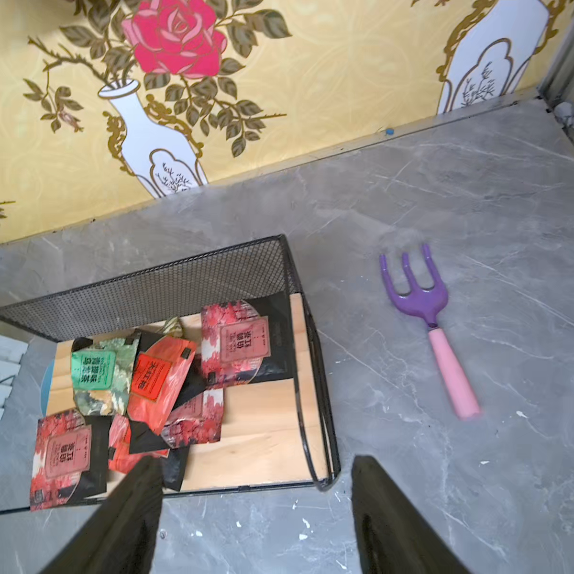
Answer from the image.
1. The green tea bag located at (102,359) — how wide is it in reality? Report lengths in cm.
6.3 cm.
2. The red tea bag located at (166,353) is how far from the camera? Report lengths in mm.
321 mm.
